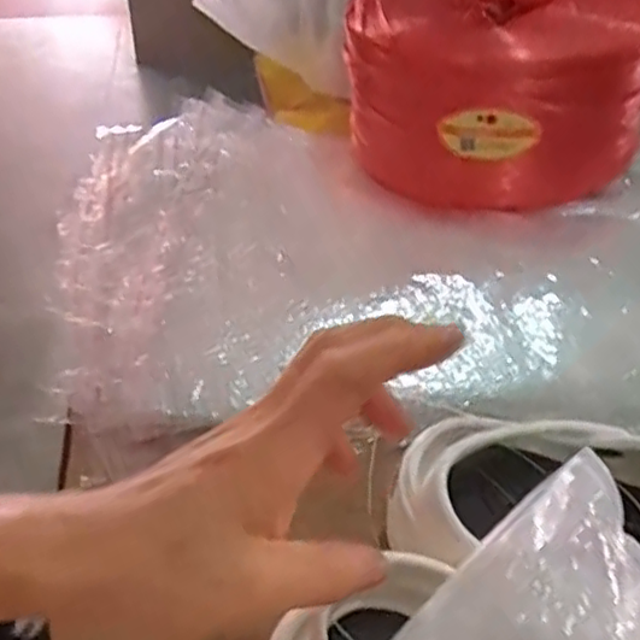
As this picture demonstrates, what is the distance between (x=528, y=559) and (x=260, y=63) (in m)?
0.68

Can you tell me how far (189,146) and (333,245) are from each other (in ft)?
0.53

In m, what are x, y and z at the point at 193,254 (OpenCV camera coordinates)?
(-0.088, -0.045, 0.520)

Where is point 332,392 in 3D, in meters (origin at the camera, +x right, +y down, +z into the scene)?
(0.004, 0.023, 0.238)

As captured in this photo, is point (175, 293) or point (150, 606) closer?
point (150, 606)

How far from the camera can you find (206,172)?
0.58 m

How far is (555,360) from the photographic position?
471mm

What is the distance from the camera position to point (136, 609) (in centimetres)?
24.4

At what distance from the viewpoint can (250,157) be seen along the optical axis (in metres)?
0.62

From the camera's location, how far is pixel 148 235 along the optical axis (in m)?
0.53

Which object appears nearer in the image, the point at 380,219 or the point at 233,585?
the point at 233,585

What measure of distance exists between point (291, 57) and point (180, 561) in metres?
0.67

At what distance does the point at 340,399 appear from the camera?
0.783 feet

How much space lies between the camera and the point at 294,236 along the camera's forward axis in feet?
1.76

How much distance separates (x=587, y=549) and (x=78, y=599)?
169mm

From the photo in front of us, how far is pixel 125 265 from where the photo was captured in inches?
20.14

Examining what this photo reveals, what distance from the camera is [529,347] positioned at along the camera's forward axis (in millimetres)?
474

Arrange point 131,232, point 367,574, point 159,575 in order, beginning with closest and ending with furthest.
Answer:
point 159,575, point 367,574, point 131,232

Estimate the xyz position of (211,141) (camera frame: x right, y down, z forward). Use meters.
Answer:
(-0.091, -0.150, 0.626)

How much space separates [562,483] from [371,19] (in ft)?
1.51

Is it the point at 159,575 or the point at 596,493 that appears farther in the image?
the point at 596,493

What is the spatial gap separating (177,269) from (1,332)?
1.09 m

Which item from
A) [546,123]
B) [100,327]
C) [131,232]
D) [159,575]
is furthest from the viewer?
[546,123]
